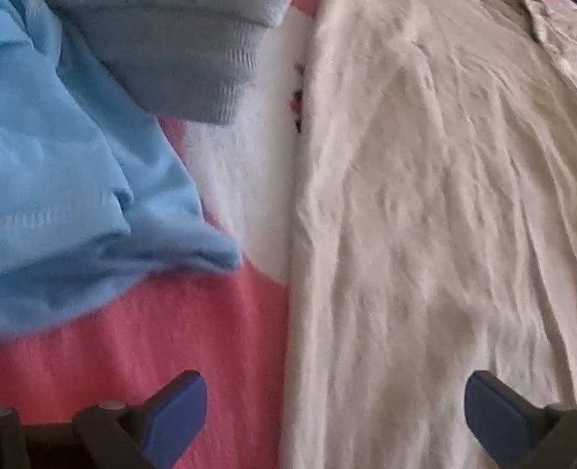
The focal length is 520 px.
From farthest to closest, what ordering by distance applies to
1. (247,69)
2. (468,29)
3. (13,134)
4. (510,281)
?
(468,29) > (510,281) > (247,69) > (13,134)

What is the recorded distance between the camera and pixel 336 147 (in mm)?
258

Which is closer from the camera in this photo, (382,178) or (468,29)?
(382,178)

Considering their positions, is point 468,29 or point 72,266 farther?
point 468,29

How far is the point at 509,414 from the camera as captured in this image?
0.350 feet

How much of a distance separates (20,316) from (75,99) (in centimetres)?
9.4

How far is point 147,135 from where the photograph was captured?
0.211 meters

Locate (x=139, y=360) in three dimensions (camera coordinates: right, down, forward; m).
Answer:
(-0.052, 0.043, 0.171)

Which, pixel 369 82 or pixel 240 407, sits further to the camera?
pixel 369 82

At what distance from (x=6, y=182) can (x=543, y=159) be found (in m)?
0.320

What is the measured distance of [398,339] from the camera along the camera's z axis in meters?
0.215

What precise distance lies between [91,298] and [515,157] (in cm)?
26.9

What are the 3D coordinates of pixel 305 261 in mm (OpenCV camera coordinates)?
(7, 11, 211)

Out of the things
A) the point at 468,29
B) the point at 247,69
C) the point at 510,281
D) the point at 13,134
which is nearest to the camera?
the point at 13,134

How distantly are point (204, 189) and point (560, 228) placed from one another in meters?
0.221

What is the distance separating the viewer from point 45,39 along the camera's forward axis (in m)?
0.185

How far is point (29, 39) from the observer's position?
0.598ft

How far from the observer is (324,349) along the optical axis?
0.654ft

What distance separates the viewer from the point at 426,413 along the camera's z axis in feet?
0.657

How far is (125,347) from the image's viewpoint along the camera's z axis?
0.171 m

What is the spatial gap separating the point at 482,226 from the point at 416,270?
0.194ft

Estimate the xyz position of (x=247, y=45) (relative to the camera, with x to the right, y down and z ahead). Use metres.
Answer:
(-0.018, -0.076, 0.201)

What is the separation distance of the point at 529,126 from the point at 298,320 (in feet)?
0.804
